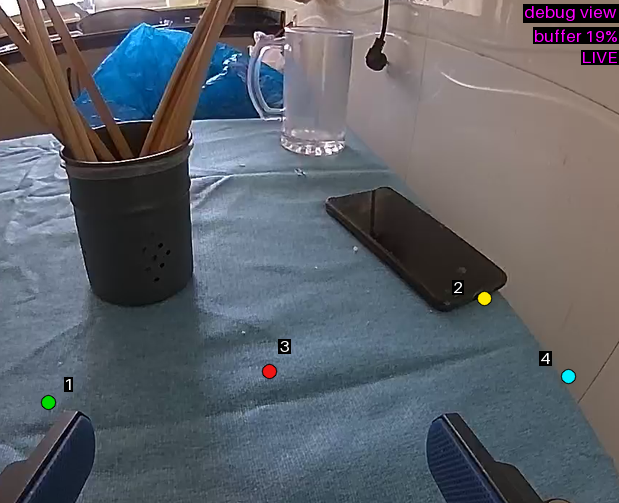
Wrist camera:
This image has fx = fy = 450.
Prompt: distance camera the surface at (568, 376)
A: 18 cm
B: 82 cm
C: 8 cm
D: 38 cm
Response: D

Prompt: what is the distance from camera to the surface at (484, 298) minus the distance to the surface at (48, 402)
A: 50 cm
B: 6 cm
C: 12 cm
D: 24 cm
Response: C

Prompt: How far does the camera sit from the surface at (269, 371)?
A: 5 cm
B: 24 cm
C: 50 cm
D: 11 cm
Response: B

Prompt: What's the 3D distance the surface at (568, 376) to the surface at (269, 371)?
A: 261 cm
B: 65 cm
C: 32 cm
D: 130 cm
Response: C

